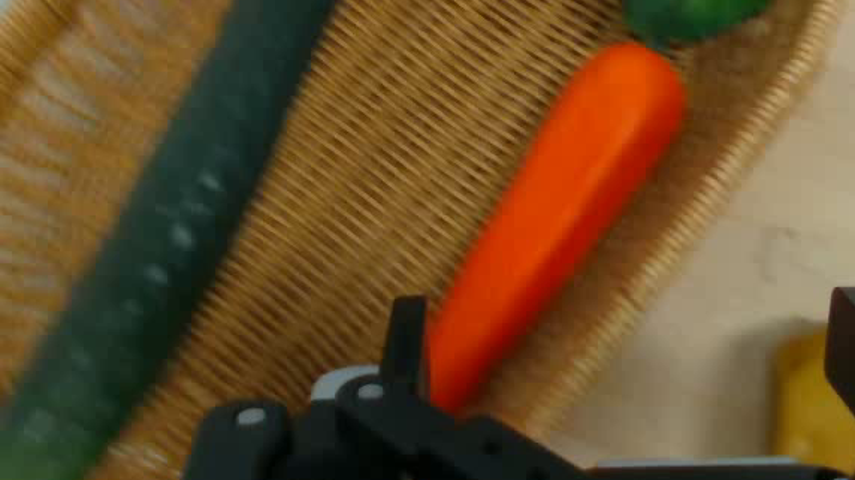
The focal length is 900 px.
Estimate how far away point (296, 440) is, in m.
0.130
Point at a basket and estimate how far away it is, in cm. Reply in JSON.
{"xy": [447, 50], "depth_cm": 38.4}
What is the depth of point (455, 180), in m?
0.368
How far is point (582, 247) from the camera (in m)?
0.326
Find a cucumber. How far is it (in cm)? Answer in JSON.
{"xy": [196, 199], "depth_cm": 29.5}
